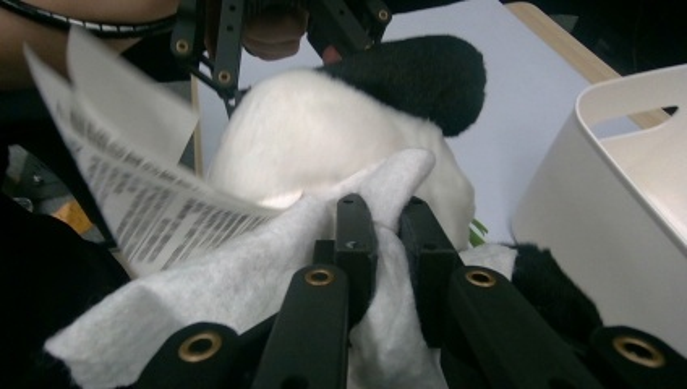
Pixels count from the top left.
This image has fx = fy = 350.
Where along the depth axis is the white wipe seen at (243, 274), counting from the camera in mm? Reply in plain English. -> From the look of it, the white wipe seen at (243, 274) is 91 millimetres from the camera.
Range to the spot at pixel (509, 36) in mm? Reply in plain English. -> From the lens, the spot at pixel (509, 36) is about 534 millimetres away.
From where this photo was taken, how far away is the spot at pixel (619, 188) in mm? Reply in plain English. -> The spot at pixel (619, 188) sits 195 millimetres from the camera.
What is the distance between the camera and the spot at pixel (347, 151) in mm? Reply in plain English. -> The camera depth at the spot at pixel (347, 151) is 140 millimetres.
